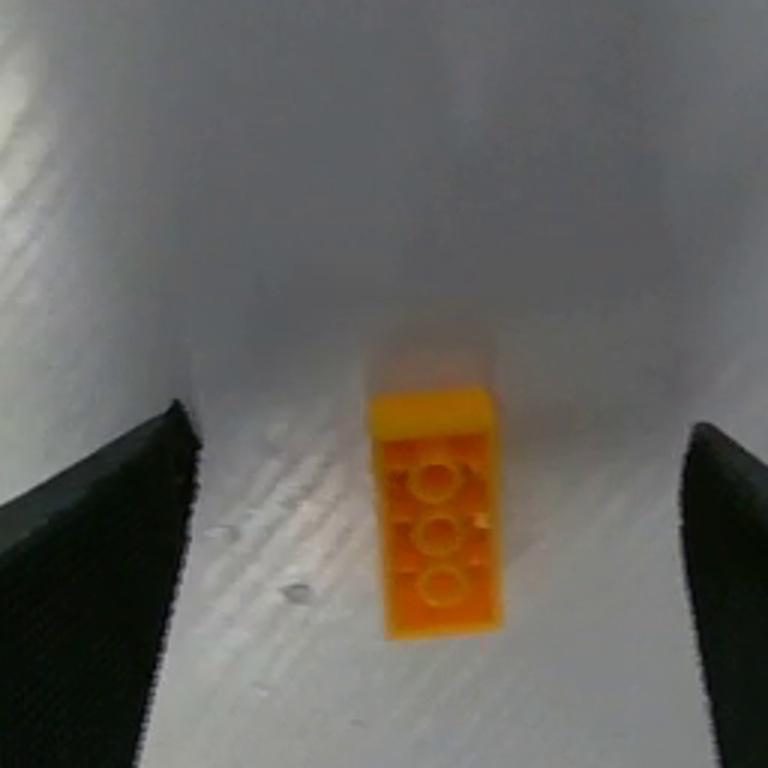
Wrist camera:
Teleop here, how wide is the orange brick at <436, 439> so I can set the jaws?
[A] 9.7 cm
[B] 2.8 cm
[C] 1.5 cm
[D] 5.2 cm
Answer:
C
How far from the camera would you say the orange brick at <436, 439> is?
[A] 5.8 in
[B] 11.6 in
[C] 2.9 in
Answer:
A
